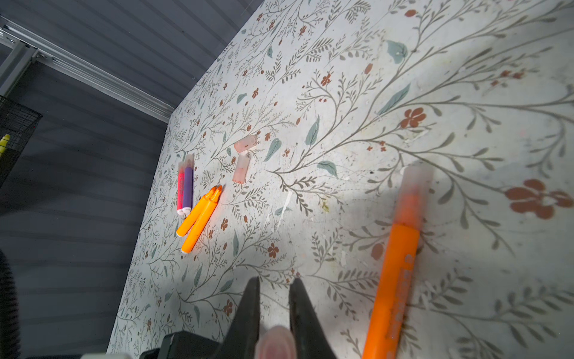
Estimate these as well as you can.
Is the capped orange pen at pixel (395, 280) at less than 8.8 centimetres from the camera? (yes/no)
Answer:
No.
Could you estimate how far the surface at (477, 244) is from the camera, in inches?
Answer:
Around 4.2 inches.
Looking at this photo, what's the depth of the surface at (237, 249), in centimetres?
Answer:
24.7 centimetres from the camera.
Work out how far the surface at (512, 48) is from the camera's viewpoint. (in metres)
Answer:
0.119 metres.
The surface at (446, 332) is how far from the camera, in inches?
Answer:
I'd estimate 4.1 inches.
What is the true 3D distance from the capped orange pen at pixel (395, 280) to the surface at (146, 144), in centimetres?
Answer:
Straight line: 81.1 centimetres.
